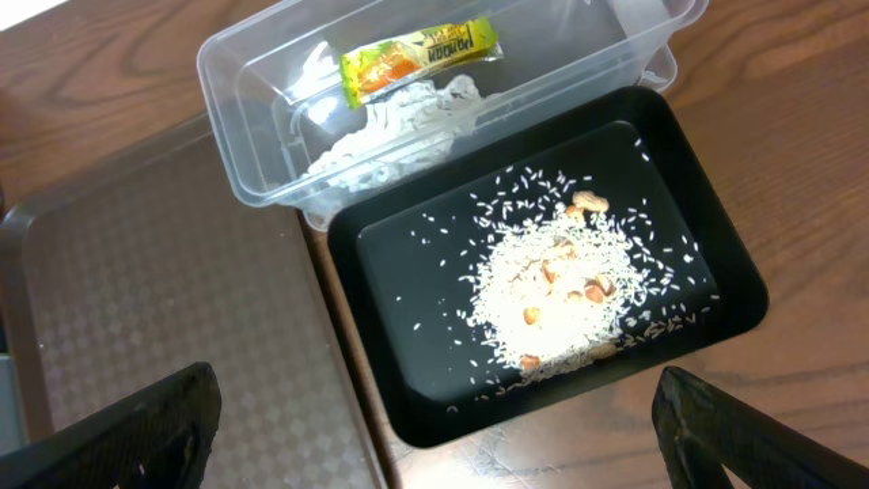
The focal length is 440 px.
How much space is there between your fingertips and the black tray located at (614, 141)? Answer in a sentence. The Euclidean distance from the gripper fingertips to the black tray located at (614, 141) is 321 mm.
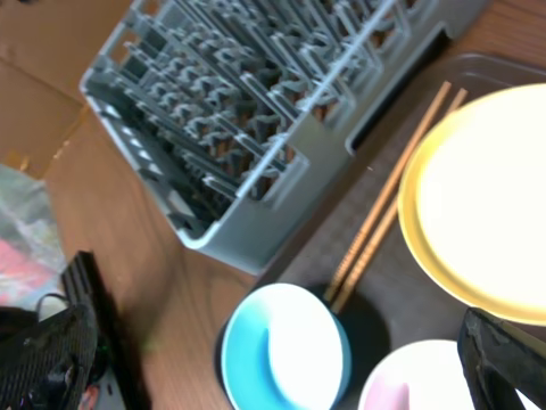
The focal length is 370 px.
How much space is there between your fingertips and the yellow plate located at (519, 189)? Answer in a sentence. The Euclidean distance from the gripper fingertips to the yellow plate located at (519, 189) is 280 mm.
